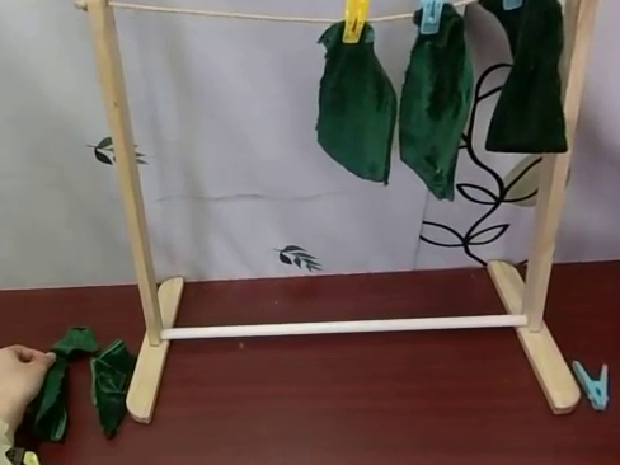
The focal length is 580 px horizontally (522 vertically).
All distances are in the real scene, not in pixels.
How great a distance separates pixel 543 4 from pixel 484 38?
0.151 m

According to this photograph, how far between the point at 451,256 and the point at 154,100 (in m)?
0.430

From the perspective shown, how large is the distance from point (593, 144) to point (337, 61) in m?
0.311

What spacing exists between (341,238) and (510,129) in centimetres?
29.4

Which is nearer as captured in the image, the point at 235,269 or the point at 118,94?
the point at 118,94

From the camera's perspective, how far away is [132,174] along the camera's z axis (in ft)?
1.707

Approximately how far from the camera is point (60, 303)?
819mm

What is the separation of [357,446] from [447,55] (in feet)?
1.333

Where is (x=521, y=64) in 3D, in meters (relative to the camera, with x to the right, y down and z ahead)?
(0.160, -0.143, 0.456)

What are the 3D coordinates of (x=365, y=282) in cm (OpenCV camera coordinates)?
(7.0, 7.1, 78.6)

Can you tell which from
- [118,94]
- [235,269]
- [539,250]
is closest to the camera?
[118,94]

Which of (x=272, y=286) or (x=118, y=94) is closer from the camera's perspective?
(x=118, y=94)

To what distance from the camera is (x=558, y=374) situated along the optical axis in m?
0.632

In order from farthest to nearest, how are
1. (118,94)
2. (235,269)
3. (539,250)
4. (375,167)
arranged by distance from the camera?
(235,269) > (539,250) > (375,167) > (118,94)

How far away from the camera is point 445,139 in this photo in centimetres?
49.3

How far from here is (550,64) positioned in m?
0.457

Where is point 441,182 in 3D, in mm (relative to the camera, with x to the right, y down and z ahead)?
(114, -49, 529)

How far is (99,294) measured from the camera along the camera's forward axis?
0.848 meters

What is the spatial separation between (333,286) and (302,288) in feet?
0.134

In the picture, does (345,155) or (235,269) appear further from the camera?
(235,269)

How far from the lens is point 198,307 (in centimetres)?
75.5

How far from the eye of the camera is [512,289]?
74.9 centimetres

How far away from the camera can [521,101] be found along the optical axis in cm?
47.3
